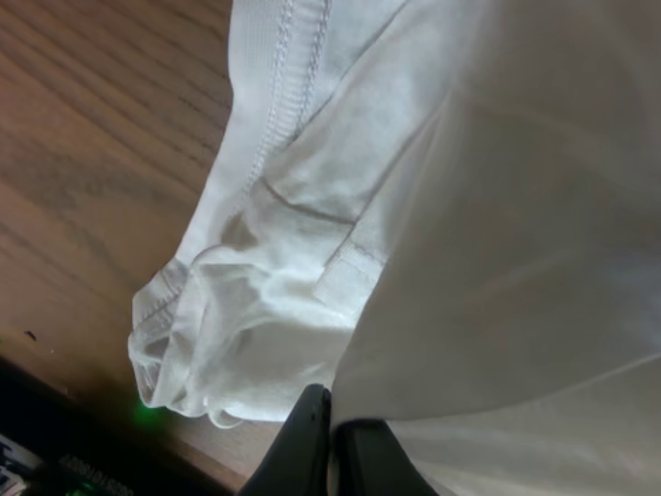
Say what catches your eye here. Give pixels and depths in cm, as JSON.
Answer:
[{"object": "bunched hem", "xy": [215, 350], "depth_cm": 14.0}]

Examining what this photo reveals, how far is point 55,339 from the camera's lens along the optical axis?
0.739ft

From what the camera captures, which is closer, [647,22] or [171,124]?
[647,22]

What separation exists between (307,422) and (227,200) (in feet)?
0.257

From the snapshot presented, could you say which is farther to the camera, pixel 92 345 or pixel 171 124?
pixel 92 345

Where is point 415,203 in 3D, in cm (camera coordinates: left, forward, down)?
(-2.0, 10.8, -1.1)

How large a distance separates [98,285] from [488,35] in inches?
6.73

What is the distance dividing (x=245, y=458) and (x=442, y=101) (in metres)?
0.208

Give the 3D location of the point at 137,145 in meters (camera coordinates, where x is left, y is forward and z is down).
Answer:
(0.059, 0.137, -0.031)

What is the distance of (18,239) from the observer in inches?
7.31

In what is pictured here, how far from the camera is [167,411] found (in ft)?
0.756

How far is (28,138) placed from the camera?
150 millimetres

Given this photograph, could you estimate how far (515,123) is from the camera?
9.8 centimetres

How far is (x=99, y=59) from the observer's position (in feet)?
0.407

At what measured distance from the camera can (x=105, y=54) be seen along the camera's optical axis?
122 mm

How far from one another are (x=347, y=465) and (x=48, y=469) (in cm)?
26.2

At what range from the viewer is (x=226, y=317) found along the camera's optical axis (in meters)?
0.136

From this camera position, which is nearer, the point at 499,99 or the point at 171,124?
the point at 499,99
